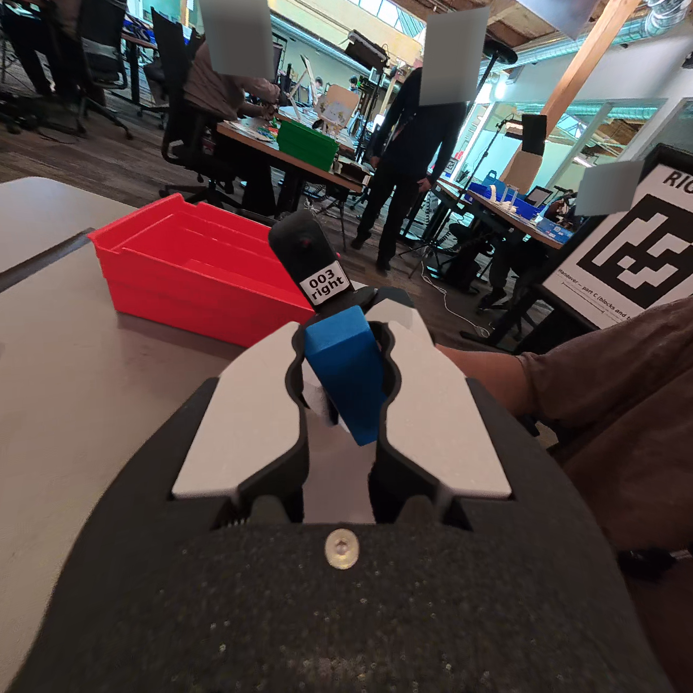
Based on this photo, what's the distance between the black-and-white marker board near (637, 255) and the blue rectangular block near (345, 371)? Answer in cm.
71.0 cm
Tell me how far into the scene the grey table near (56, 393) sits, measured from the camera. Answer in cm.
27.8 cm
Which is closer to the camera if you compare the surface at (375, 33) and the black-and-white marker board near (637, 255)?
the black-and-white marker board near (637, 255)
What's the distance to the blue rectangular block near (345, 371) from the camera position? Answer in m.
0.128 m
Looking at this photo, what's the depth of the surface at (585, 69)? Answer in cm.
298.3 cm
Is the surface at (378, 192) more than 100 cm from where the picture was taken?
yes
